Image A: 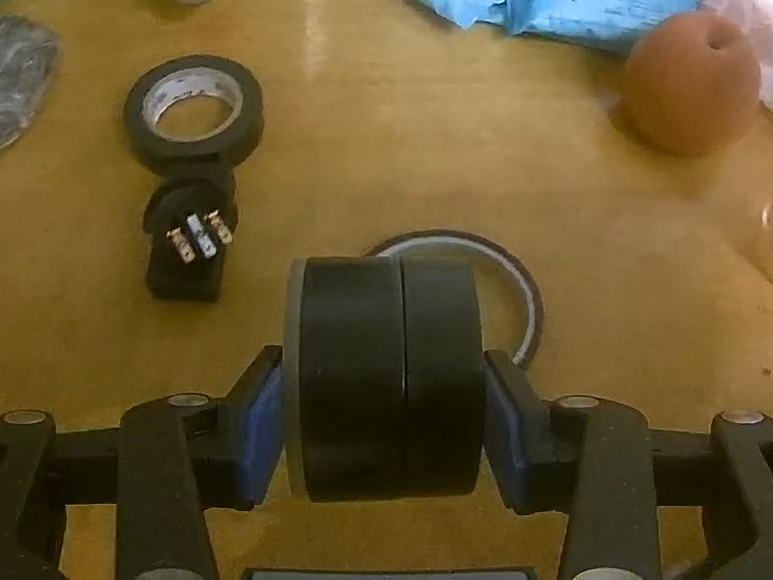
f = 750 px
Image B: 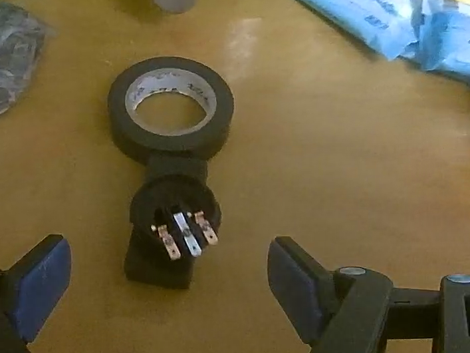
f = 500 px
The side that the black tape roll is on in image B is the left.
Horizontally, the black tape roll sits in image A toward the left.
